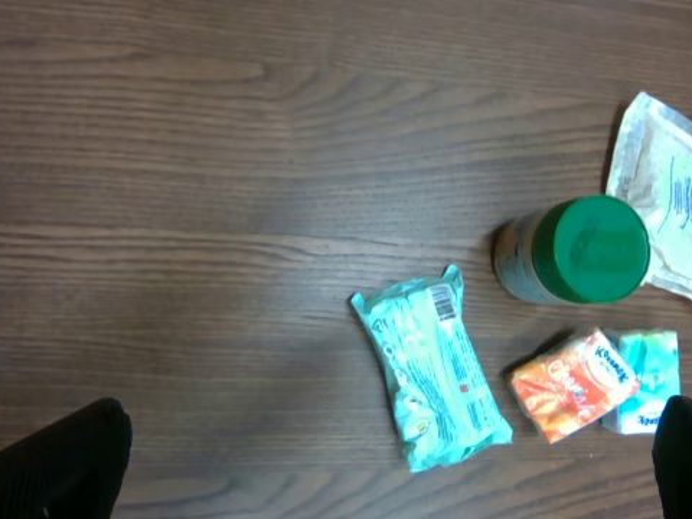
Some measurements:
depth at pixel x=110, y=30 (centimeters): 33
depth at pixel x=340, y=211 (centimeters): 34
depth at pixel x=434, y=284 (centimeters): 32
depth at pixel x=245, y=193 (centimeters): 33
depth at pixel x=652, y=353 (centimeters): 33
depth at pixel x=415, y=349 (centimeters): 31
